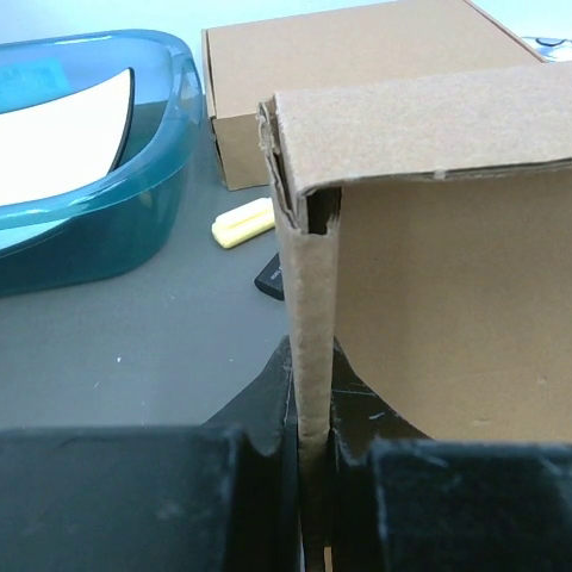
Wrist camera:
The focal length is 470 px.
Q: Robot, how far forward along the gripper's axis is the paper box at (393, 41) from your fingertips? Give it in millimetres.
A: around 337 mm
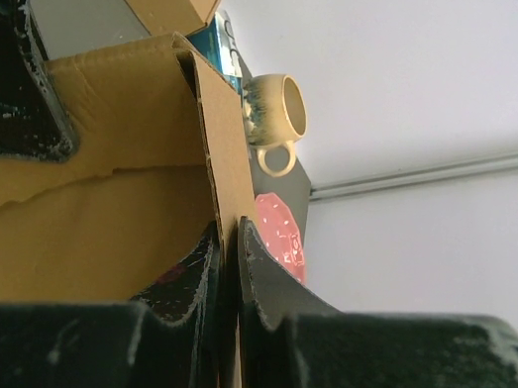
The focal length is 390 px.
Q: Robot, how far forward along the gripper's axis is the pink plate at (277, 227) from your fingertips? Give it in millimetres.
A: around 233 mm
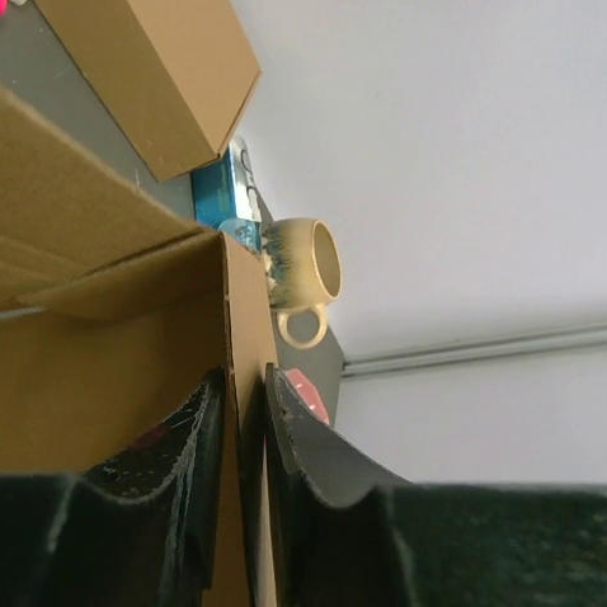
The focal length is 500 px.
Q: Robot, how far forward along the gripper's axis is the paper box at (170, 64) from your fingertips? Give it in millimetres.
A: around 294 mm
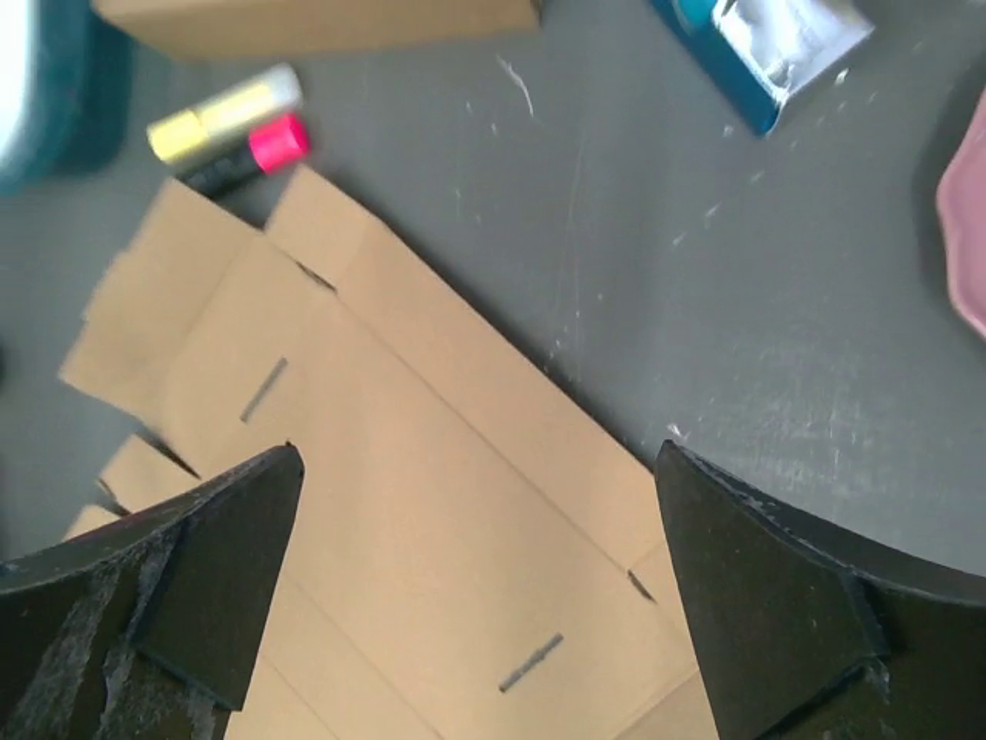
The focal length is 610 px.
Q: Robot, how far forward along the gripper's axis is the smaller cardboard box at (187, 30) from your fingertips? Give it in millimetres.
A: around 317 mm
